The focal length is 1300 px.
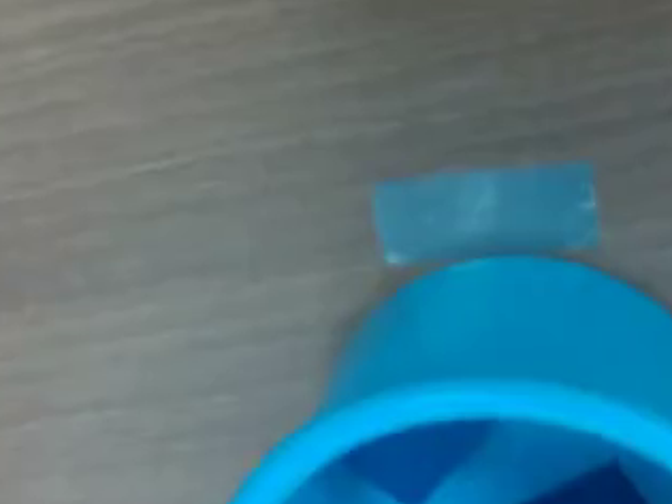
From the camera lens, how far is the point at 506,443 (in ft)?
0.892

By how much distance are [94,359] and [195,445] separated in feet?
0.096

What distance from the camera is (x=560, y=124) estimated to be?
248mm

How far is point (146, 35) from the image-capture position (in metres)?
0.254

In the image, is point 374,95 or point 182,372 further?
point 182,372

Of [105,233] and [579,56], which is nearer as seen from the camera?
[579,56]

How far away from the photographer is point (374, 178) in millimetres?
258

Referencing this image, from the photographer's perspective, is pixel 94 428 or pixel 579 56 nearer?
pixel 579 56

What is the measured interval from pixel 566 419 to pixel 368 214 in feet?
0.274

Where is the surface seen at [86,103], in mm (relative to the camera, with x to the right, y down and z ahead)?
(-50, -29, 262)

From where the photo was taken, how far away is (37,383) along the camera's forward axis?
291 millimetres

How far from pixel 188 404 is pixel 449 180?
79 millimetres

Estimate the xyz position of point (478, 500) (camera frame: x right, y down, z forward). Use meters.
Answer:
(0.031, 0.054, 0.278)

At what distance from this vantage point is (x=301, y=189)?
0.859 feet

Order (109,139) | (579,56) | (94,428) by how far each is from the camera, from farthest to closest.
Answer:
(94,428) → (109,139) → (579,56)

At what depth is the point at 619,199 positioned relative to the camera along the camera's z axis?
0.252 m

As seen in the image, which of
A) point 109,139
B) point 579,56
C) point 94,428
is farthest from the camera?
point 94,428

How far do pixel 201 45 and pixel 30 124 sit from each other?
0.040 metres

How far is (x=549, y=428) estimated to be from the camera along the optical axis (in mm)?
268

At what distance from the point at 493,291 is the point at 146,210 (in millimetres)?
76

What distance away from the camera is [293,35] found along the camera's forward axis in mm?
250

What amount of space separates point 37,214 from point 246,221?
4.5 centimetres

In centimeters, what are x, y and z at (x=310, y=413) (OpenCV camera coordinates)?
(-0.6, 3.5, 28.2)
